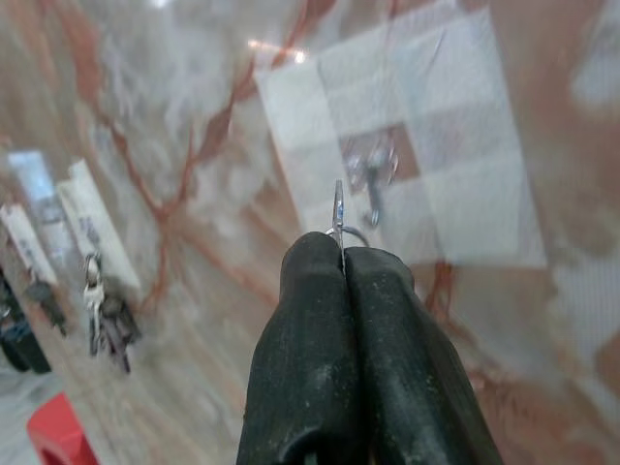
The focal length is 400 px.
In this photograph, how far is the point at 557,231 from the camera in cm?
12.8

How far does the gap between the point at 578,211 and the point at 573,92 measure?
0.119ft

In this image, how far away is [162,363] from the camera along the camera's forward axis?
0.367 meters

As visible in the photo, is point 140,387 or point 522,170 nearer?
point 522,170

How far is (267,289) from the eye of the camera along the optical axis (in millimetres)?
231

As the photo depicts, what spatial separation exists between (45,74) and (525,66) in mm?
341

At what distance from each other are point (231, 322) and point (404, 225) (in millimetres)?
155

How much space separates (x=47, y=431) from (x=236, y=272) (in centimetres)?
101.3

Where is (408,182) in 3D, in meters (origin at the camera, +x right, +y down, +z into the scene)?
(0.038, -0.020, 0.153)

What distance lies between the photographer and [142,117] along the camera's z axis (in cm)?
24.6

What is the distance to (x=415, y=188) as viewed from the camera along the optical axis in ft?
0.499

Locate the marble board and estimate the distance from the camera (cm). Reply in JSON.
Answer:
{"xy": [195, 145], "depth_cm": 22.4}

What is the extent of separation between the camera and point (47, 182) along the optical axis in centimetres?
38.2

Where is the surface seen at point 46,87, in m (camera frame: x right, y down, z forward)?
(-0.213, -0.117, 0.315)

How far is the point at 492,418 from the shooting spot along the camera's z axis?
6.72 inches

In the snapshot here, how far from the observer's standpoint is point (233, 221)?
0.227m

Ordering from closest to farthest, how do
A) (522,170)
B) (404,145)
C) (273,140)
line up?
1. (522,170)
2. (404,145)
3. (273,140)

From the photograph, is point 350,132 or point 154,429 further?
point 154,429
